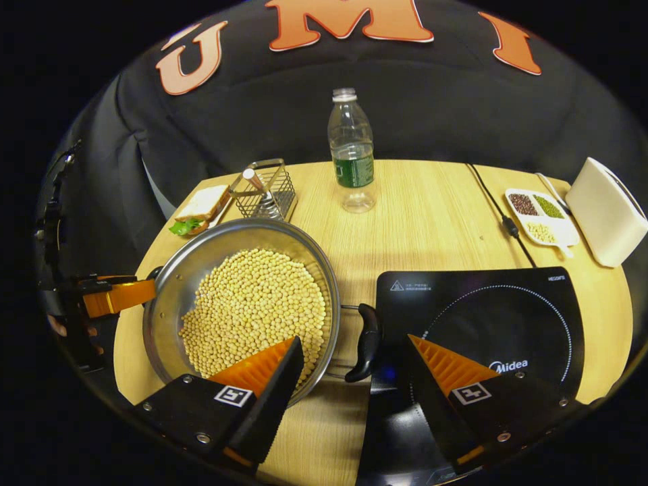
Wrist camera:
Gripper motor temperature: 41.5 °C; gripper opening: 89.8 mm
How much further from the lens than the point at (346, 354) is the point at (496, 120)? Roughly is fine. Answer: Approx. 12 centimetres.
What's the distance to the point at (218, 240) from the camera position? Roughly is fine. Answer: Approx. 28 centimetres.
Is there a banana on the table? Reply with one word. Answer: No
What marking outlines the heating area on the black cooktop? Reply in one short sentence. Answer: A dotted white circle marks the heating area.
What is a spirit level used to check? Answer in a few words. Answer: Whether a surface is level
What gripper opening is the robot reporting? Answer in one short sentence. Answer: The reported gripper opening is 89.8 mm.
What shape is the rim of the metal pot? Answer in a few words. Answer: Round, like a circle
What's the range from the camera to the bottle near (352, 152)? Roughly is fine. Answer: Approx. 26 centimetres.
